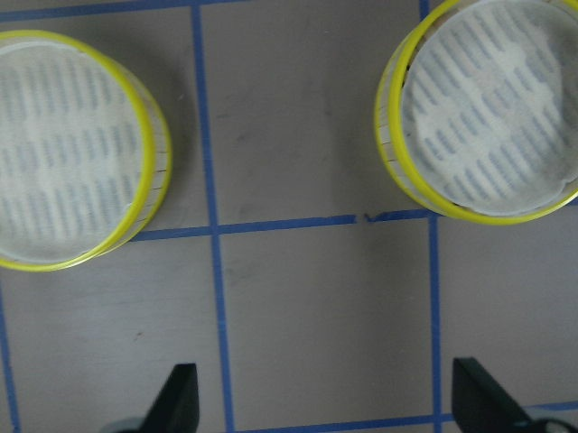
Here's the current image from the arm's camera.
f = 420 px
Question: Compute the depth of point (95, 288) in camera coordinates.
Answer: About 456 millimeters.

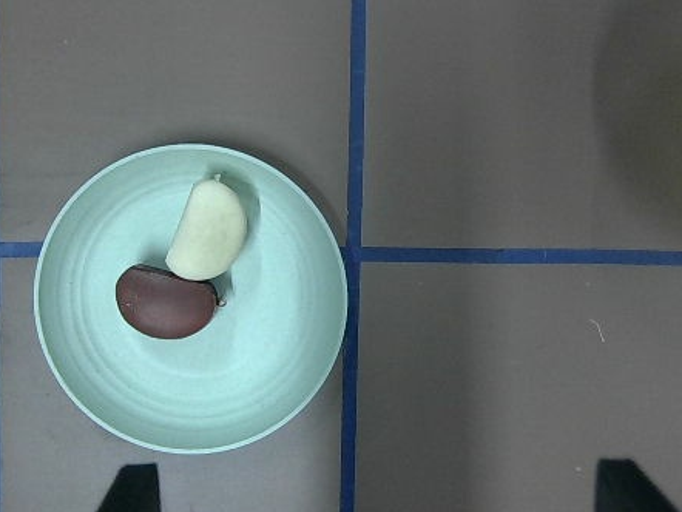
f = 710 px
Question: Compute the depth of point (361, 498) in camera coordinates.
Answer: About 504 millimeters.

